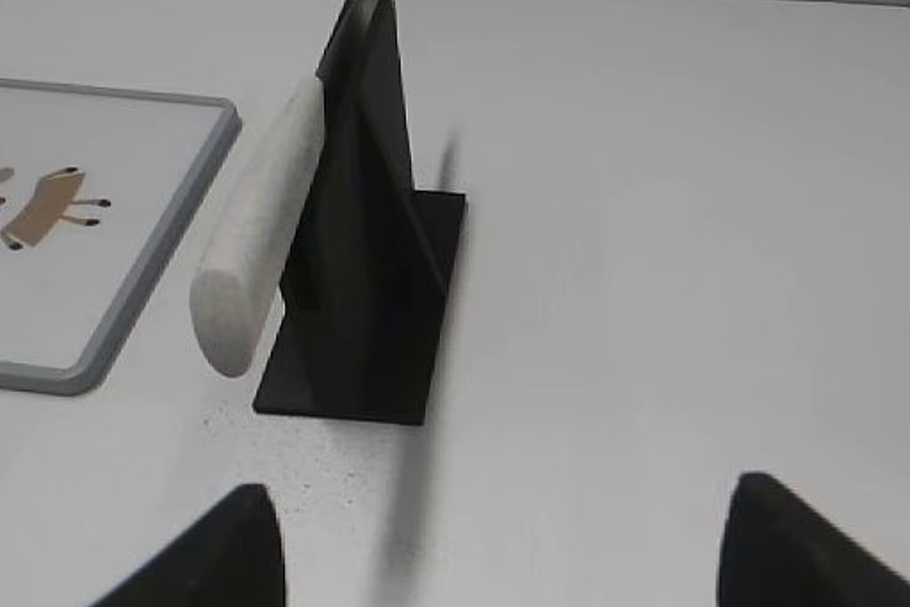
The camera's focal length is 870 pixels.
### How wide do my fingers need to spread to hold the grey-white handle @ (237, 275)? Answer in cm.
2.3 cm

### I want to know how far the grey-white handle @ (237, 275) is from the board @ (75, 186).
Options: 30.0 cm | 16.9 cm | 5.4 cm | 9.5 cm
30.0 cm

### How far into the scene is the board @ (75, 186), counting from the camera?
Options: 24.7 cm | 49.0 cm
49.0 cm

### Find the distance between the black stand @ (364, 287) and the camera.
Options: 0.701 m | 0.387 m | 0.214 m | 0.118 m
0.387 m

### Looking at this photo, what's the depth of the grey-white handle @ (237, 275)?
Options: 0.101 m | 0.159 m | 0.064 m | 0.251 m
0.251 m

